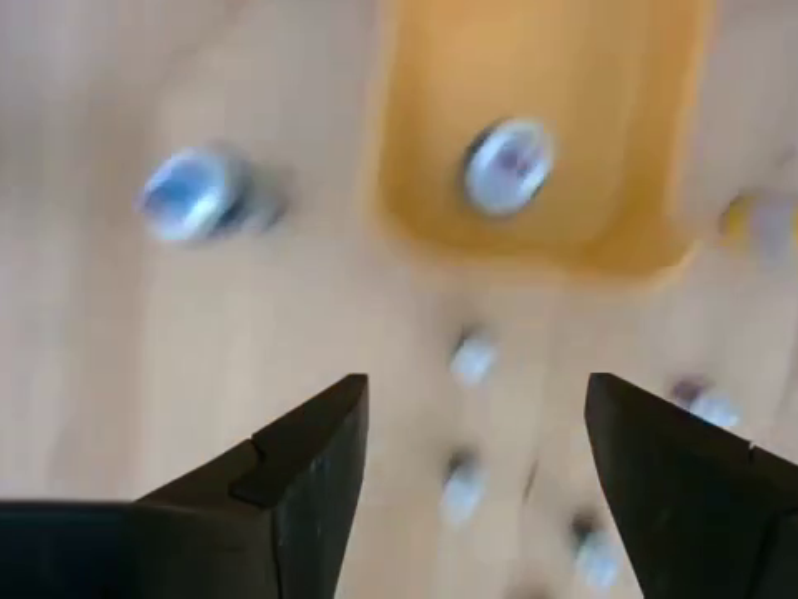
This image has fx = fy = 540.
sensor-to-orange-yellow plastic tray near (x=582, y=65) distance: 28.7 centimetres
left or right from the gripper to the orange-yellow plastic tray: right
